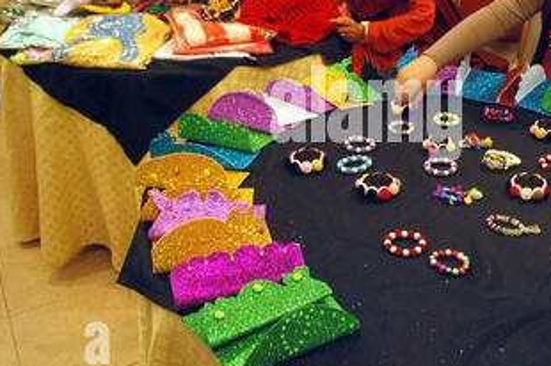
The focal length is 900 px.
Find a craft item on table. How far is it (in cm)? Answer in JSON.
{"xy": [271, 322], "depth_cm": 145.9}
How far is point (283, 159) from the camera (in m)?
1.86
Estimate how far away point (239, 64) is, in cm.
231.0
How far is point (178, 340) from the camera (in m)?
1.52
